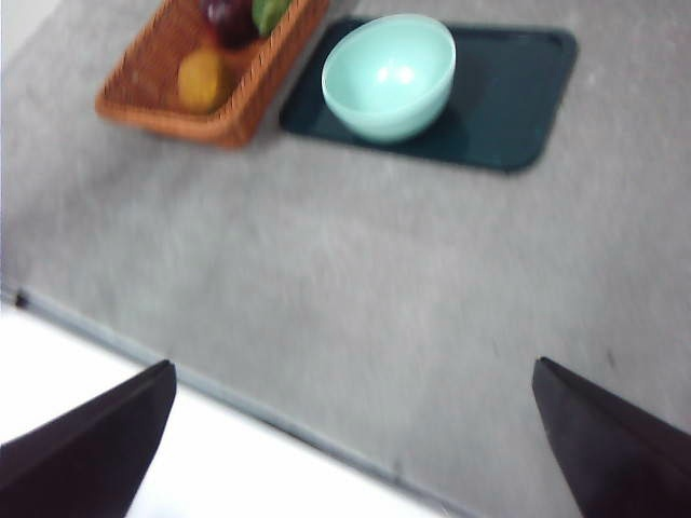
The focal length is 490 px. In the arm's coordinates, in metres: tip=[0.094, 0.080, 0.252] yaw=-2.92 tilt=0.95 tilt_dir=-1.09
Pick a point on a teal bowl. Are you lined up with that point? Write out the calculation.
Teal bowl: at (387, 75)
Going straight down, the gripper lands at: (474, 481)
Gap right in the image ≈ -0.039 m
Gap up in the image ≈ 0.362 m
Image right, in the arm's axes = (cos(yaw), sin(yaw)) = (cos(-2.92), sin(-2.92)) = (-0.976, -0.220)
Image up, in the arm's axes = (-sin(yaw), cos(yaw)) = (0.220, -0.976)
Move = gap right × image right + gap up × image up = -0.039 × (-0.976, -0.220) + 0.362 × (0.220, -0.976) = (0.118, -0.345) m
Target = tip + move = (0.094, 0.080) + (0.118, -0.345) = (0.212, -0.265) m
Length of the move = √(0.118² + (-0.345)²) = 0.365 m
Lined up (within 0.02 m)? 0.365 ≥ 0.02, so no
